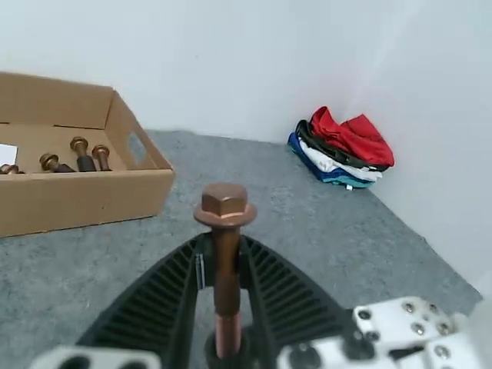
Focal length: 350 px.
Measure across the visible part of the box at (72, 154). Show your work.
True size: about 15.5 cm
Endpoints: (18, 154), (160, 154)
Apparent size = 160 - 18 = 142 px
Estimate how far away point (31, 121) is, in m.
0.431
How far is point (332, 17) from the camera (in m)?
0.606
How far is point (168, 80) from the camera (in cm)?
52.9
